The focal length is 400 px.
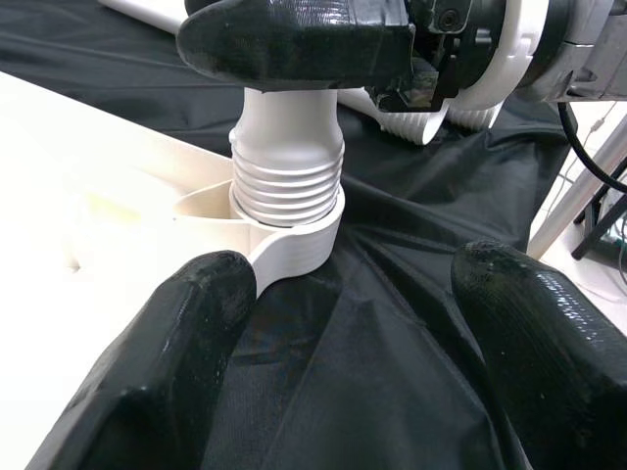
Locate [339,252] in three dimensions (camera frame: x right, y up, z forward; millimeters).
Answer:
(12, -9, 217)

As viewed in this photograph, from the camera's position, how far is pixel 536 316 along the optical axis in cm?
6.7

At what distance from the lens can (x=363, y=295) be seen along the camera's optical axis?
0.20 m

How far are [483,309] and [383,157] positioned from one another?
0.21 meters

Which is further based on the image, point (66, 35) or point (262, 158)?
point (66, 35)

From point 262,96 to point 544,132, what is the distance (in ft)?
0.90

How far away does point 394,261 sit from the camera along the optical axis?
214mm

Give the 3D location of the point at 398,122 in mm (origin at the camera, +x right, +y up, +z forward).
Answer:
(58, 80, 283)

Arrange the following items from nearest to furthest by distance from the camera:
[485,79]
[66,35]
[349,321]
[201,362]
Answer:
[201,362] → [485,79] → [349,321] → [66,35]

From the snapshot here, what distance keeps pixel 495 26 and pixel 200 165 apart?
155 mm

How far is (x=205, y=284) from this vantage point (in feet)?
0.25

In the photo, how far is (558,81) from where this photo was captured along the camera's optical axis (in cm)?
14.7

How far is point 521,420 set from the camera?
71 millimetres

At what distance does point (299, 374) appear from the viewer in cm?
16.7

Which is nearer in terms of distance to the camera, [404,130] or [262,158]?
[262,158]

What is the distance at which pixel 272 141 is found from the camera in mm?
153

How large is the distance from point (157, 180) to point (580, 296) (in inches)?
8.40

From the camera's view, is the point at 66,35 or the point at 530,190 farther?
the point at 66,35

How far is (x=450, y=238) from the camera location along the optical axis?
22.9cm

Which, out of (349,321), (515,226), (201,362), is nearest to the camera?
(201,362)

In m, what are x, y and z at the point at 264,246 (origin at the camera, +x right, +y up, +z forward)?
(-0.023, -0.005, 0.167)

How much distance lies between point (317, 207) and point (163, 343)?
0.394 ft

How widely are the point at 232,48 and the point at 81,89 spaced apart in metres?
0.32
